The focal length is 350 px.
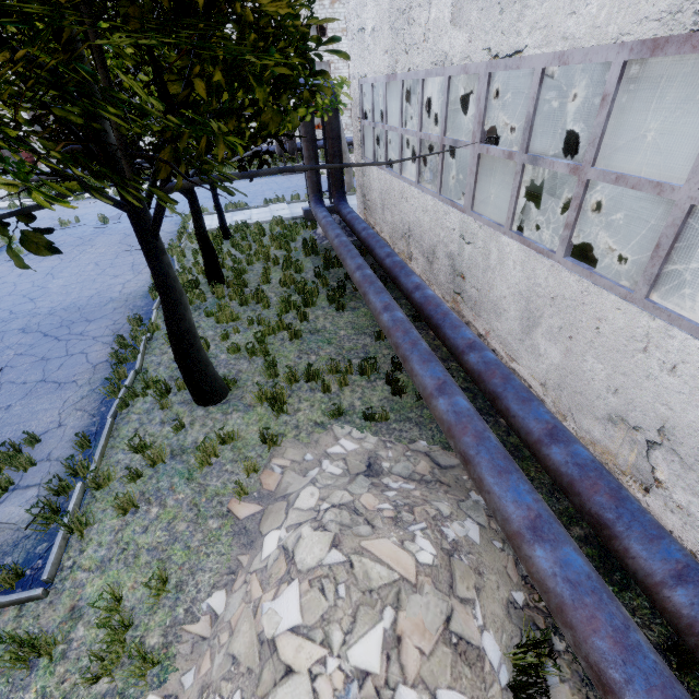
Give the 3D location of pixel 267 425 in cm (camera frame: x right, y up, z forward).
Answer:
(-157, -145, 666)

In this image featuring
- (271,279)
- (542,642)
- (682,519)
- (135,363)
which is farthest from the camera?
(271,279)

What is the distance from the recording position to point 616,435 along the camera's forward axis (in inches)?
189

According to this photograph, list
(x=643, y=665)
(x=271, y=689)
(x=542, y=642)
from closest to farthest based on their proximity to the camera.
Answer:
(x=643, y=665) < (x=271, y=689) < (x=542, y=642)

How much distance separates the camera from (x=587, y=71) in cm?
3669

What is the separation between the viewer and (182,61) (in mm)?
4250

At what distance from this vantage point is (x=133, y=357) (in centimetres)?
858

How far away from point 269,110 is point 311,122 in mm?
10522

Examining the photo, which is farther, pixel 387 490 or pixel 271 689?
pixel 387 490

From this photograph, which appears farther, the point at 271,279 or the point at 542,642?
the point at 271,279

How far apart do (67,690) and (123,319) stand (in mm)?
8770

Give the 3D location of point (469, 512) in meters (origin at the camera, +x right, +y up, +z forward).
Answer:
(1.64, -2.24, 4.79)

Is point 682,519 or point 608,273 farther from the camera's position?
point 608,273

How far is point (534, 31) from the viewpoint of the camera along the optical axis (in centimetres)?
476

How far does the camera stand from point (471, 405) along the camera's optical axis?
5.05m

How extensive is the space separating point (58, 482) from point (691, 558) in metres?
8.64

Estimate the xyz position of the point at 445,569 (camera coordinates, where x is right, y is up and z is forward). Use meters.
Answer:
(1.04, -2.39, 3.79)

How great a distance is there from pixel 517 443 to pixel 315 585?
4.03 meters

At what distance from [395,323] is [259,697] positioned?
5.46 m

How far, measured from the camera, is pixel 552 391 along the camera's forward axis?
5859 mm

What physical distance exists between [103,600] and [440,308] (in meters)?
6.98

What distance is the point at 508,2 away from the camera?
16.7 feet

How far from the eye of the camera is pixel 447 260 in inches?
335
